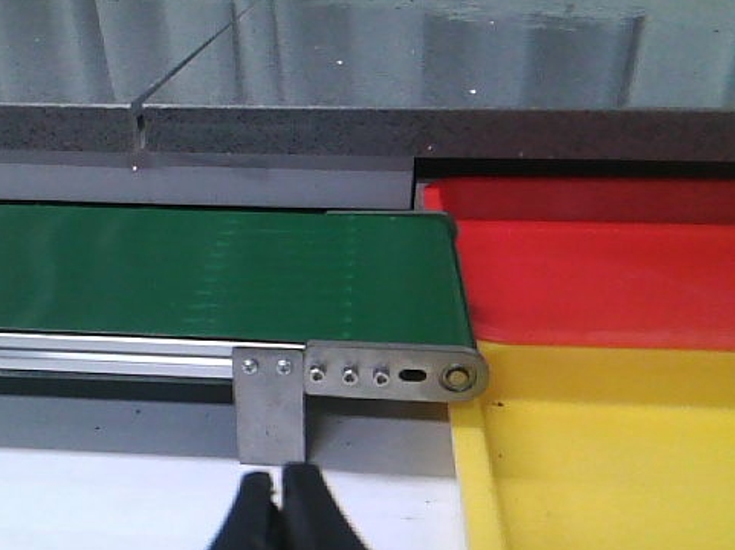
the metal bracket at [269, 393] width, estimated: 3.2 cm
depth to the green conveyor belt at [141, 271]: 40.4 cm
